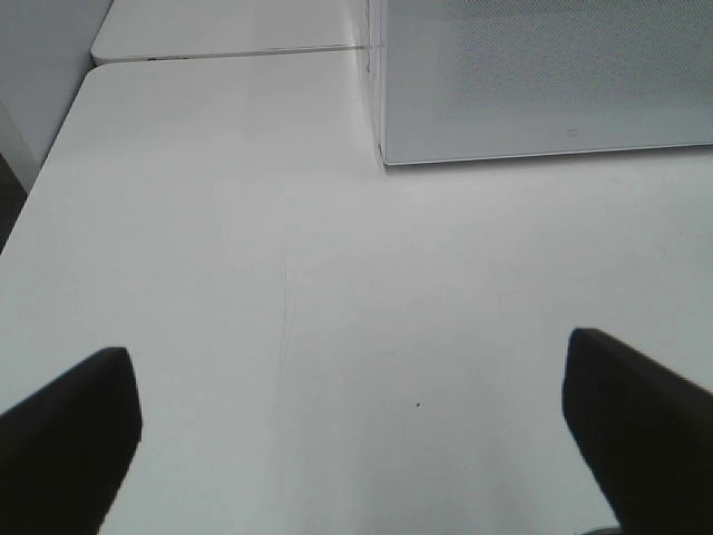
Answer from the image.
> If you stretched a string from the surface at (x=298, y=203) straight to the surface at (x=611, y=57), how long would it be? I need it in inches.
Just about 11.7 inches.
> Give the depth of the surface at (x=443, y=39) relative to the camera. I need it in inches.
That's 17.1 inches.
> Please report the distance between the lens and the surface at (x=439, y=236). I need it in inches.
Approximately 19.2 inches.
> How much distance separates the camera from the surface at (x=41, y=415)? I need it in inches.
Somewhere near 3.5 inches.
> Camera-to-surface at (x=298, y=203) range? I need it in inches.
It's 20.7 inches away.
